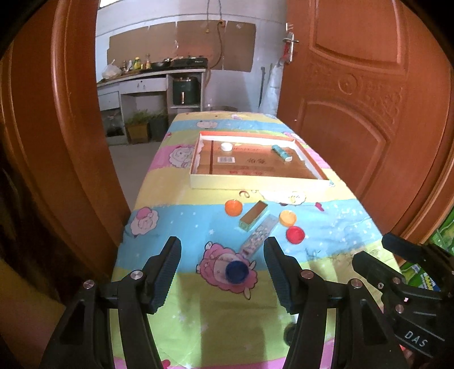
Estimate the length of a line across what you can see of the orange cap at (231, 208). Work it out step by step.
Physical span ≈ 3.1 cm
Edge pixels: (224, 208), (242, 208)
Span in the image = 242 − 224 = 18 px
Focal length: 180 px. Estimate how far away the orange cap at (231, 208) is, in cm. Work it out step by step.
Distance from the camera = focal length × physical span ÷ span in the image = 180 × 3.1 ÷ 18 = 31.0 cm
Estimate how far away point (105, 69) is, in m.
1.16
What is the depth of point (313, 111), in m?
0.68
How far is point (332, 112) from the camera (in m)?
0.58
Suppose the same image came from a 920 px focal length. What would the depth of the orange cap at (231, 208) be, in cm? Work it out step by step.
Distance from the camera = focal length × physical span ÷ span in the image = 920 × 3.1 ÷ 18 = 158.4 cm
